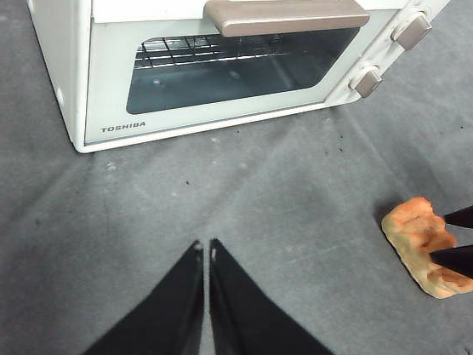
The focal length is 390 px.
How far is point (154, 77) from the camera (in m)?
0.427
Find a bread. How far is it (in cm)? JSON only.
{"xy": [417, 232], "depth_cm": 40.8}
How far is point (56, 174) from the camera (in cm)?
36.3
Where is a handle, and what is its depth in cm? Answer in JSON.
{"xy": [237, 18], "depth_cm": 25.1}
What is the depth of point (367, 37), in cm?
38.9
